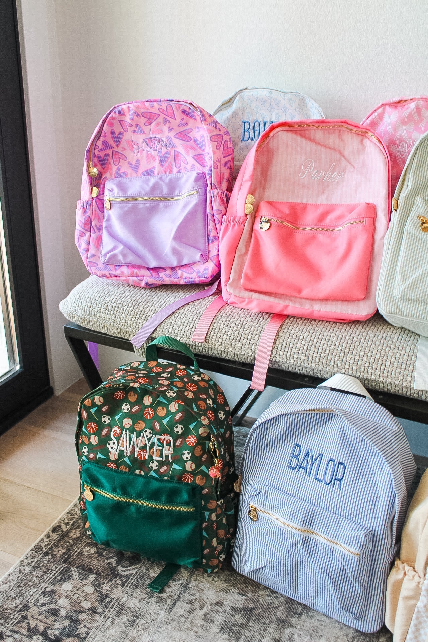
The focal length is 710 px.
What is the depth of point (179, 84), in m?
1.65
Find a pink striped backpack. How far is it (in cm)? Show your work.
Position in the image: (304, 228)
Edges: (252, 386), (346, 122)
Apparent span = √((346 - 252)² + (386 - 122)²) = 280 px
True span ≈ 53.8 cm
Distance = focal length × true span / apparent span = 710 × 53.8 / 280 = 136.4 cm
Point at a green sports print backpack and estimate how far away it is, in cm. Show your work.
Position in the image: (158, 463)
Edges: (147, 348), (170, 577)
Apparent span = √((170 - 147)² + (577 - 348)²) = 230 px
True span ≈ 41.1 cm
Distance = focal length × true span / apparent span = 710 × 41.1 / 230 = 126.9 cm
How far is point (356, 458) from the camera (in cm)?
115.1
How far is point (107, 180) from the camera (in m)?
1.51
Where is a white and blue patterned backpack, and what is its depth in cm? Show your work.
Position in the image: (324, 503)
Edges: (326, 383), (326, 614)
Apparent span = 614 - 383 = 231 px
True span ≈ 38.3 cm
Distance = focal length × true span / apparent span = 710 × 38.3 / 231 = 117.7 cm
